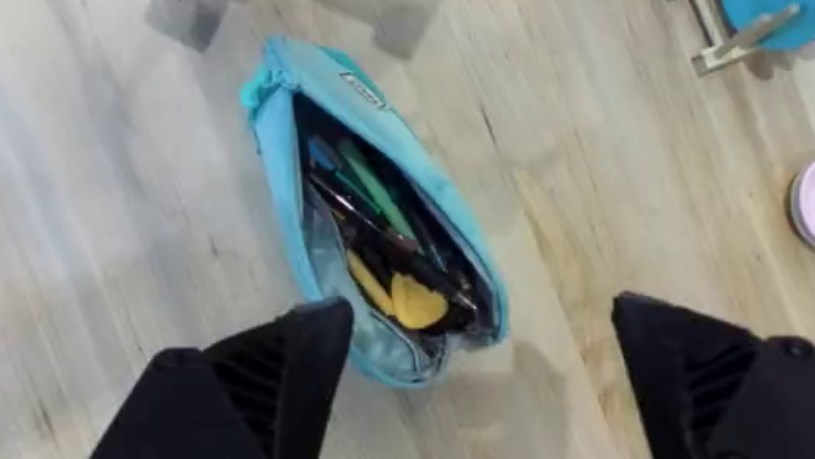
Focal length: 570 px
Is the bag more than 6.8 centimeters in width? Yes.
how long is the bag actually, not in the image 21.9 centimeters.
